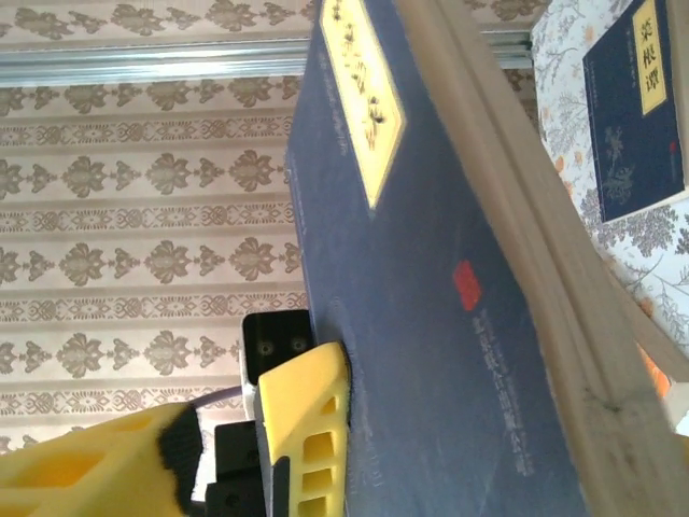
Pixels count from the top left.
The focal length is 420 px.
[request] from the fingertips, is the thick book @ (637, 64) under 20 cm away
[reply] Nope.
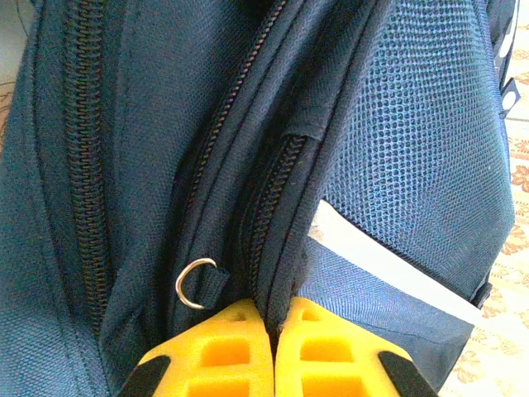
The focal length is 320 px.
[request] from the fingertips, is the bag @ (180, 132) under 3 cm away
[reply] Nope.
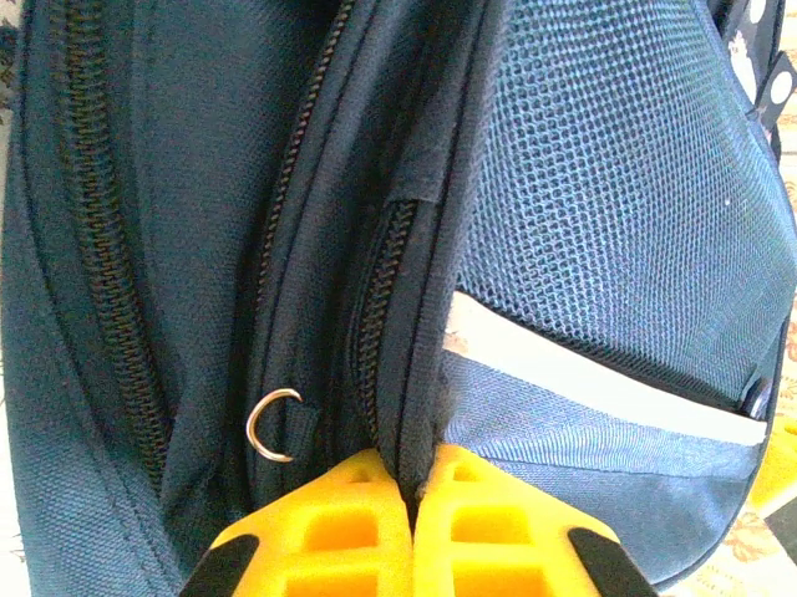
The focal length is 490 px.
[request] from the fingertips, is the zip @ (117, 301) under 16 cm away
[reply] Yep.
